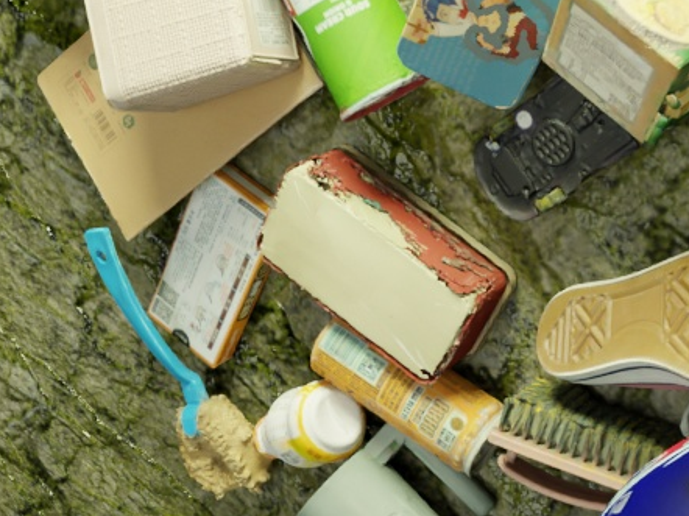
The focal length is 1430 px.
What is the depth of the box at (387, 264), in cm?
99.2
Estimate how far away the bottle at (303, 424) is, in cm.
109.2
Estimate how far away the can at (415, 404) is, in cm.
103.1
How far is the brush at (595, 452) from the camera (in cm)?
96.7
